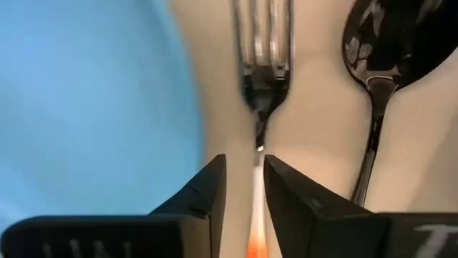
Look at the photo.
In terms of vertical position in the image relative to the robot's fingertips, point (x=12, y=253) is further down.
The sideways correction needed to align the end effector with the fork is 0.8 centimetres right.
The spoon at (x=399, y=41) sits 8.0 centimetres from the gripper's fingertips.
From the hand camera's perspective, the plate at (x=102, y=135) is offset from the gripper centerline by 0.2 centimetres up.
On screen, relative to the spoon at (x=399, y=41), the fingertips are lower.
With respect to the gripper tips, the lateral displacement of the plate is 8.6 centimetres left.
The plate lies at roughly 14.0 centimetres from the camera.
